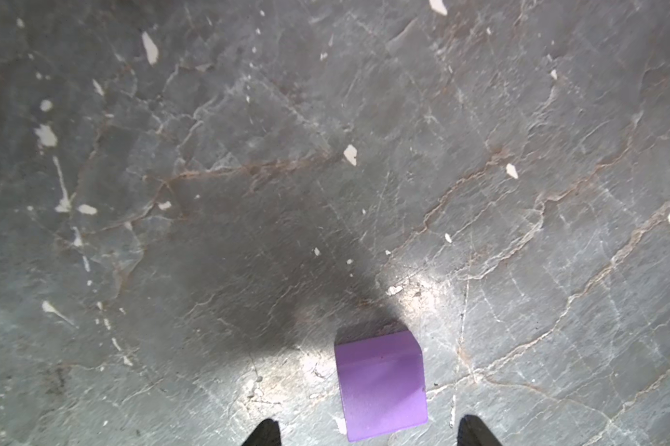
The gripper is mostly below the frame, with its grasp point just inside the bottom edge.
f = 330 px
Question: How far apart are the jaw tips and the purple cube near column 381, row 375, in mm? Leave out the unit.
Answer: 21

